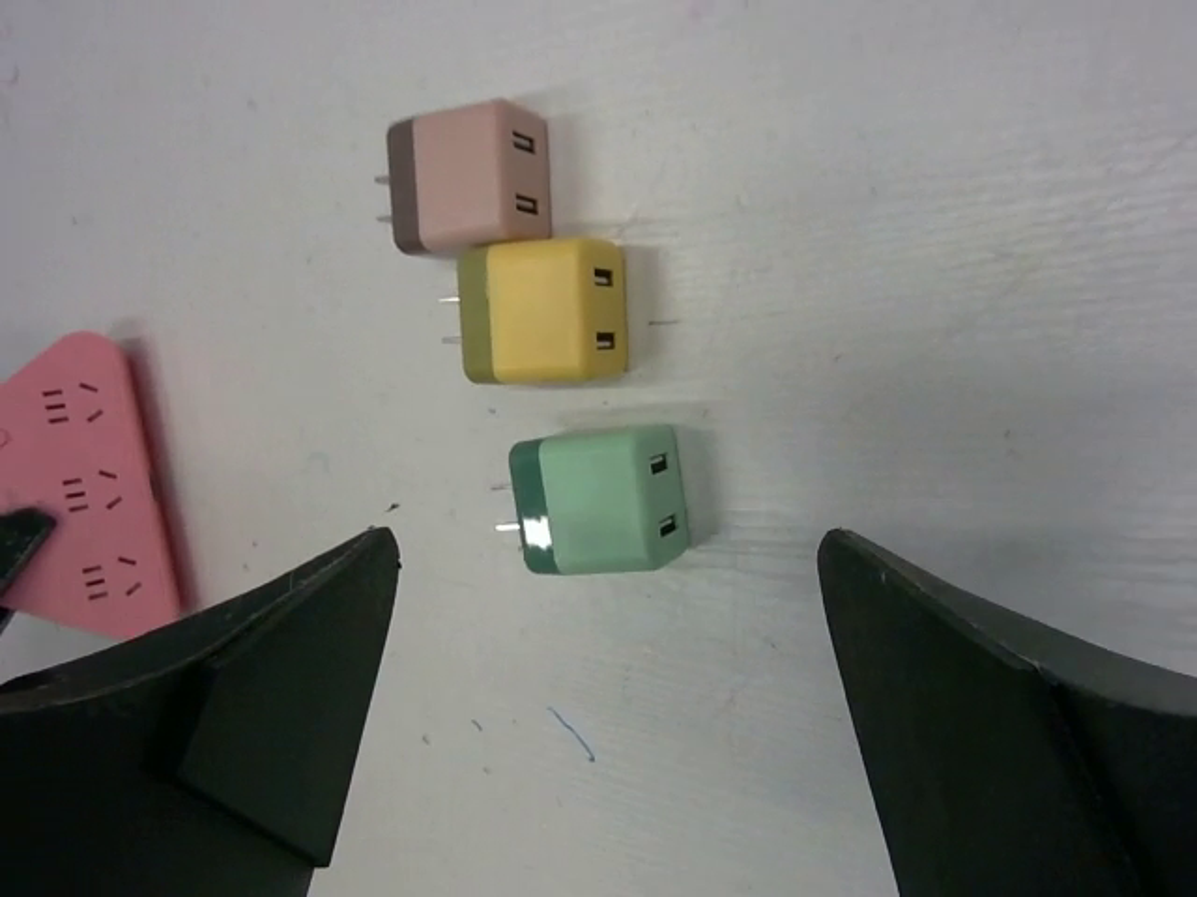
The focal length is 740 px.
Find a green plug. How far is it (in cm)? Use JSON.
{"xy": [601, 503], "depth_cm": 20.4}
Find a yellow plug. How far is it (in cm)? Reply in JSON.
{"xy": [543, 307], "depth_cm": 20.4}
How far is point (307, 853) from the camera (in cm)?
10.8
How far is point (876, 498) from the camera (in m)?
0.19
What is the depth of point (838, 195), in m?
0.18
